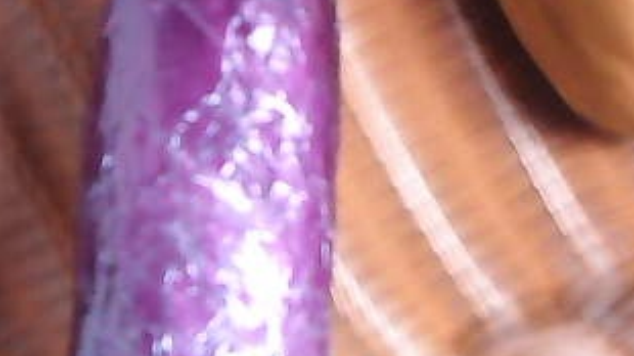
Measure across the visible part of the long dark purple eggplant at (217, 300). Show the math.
Actual size ≈ 2.5 cm
Edges: (83, 301), (330, 300)
Size in pixels = √((330 − 83)² + (301 − 300)²) = 247 px
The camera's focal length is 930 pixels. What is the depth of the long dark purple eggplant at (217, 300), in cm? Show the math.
Depth = focal length × actual size / size in pixels = 930 × 2.5 / 247 = 9.4 cm
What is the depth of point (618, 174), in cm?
18.4
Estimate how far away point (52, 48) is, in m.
0.172
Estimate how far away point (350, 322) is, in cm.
18.8
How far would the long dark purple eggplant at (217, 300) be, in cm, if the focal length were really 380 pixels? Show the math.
Depth = focal length × actual size / size in pixels = 380 × 2.5 / 247 = 3.8 cm
